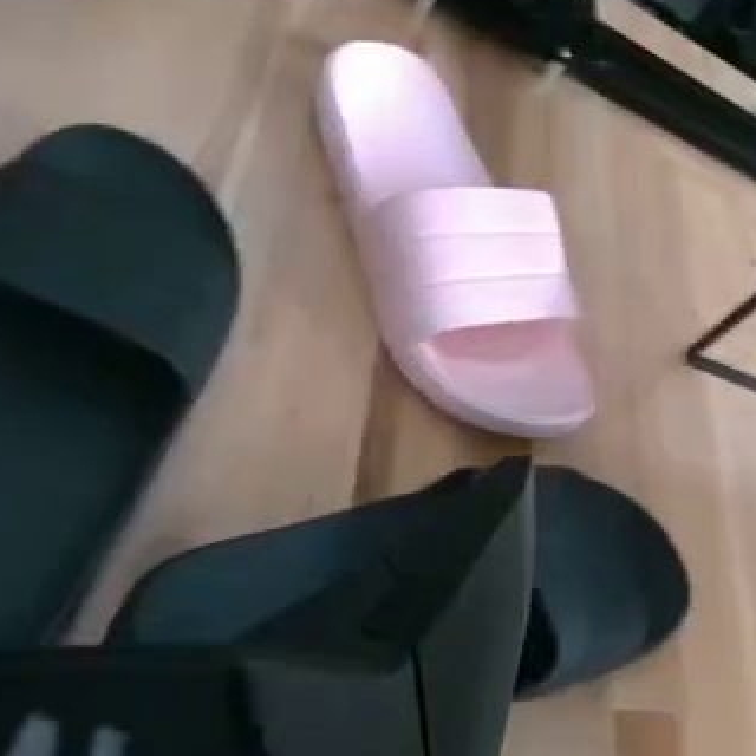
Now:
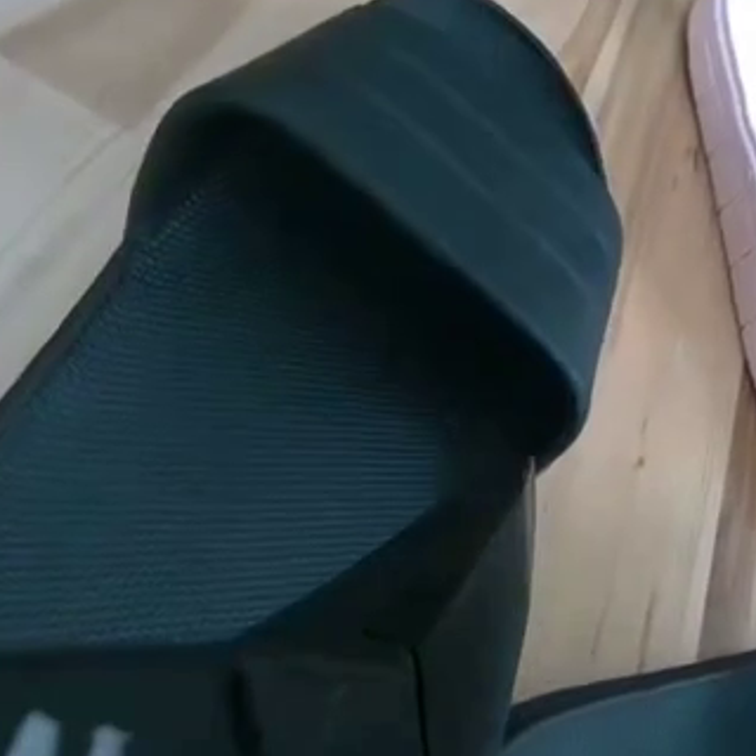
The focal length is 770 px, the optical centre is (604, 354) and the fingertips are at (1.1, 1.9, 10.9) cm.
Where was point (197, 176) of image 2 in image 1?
out of view
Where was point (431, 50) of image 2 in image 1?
[72, 188]
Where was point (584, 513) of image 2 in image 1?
[251, 453]
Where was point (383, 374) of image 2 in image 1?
[63, 391]
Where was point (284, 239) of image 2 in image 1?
out of view
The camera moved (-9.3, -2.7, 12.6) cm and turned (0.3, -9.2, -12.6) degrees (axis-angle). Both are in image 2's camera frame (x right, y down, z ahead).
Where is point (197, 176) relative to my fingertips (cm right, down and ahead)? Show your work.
In image 1: out of view, so can't triangulate
Estimated depth ≈ 14.8 cm
Right of the camera = (x − centre x) × depth / focal length = (197 − 604) × 14.8 / 770 = -7.8 cm
Down from the camera = (y − centre y) × depth / focal length = (176 − 354) × 14.8 / 770 = -3.4 cm
From the fingertips = (right, down, depth) − fingertips = (-7.8, -3.4, 14.8) − (1.1, 1.9, 10.9) = (-8.9, -5.3, 3.9) cm
Between the fingers? no
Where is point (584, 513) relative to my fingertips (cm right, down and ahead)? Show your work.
In image 1: (251, 453)
Lens distortion: small
Corrected for the turn = (251, 453) rotated by (-0.3, 9.2, 12.6) degrees = (378, 389)
Shift in x = 378 − 584 = -206 px
Pixels from centre = 378 − 604 = -226 px
Depth = (focal length × move right − pixels from centre × move ahead) / shift = (770 × (-9.3) − (-226) × 12.6) / (-206) = (-7161 − (-2847.6)) / (-206) = -4313.4 / (-206) = 20.9 cm
Right of the camera = (x − centre x) × depth / focal length = (584 − 604) × 20.9 / 770 = -0.5 cm
Down from the camera = (y − centre y) × depth / focal length = (513 − 354) × 20.9 / 770 = 4.3 cm
From the fingertips = (right, down, depth) − fingertips = (-0.5, 4.3, 20.9) − (1.1, 1.9, 10.9) = (-1.6, 2.4, 10.0) cm
Between the fingers? no
